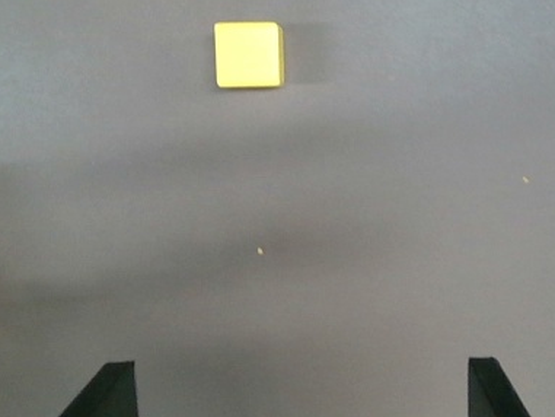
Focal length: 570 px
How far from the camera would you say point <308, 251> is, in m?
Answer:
0.520
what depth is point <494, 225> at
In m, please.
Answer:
0.486
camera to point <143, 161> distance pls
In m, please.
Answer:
0.526
